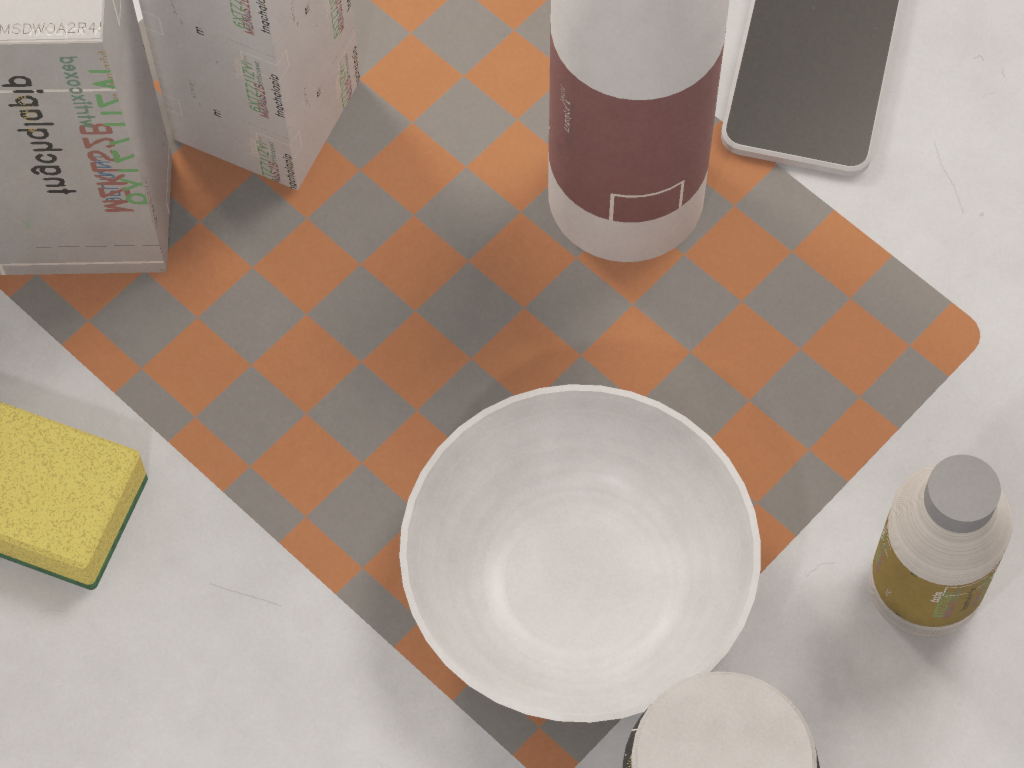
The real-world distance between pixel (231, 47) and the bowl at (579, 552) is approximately 27.6 cm.
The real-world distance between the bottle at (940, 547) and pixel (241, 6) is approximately 37.8 cm.
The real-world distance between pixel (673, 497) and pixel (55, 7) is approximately 35.1 cm.
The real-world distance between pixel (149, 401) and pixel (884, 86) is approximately 39.0 cm.
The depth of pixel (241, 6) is 111.5 cm.
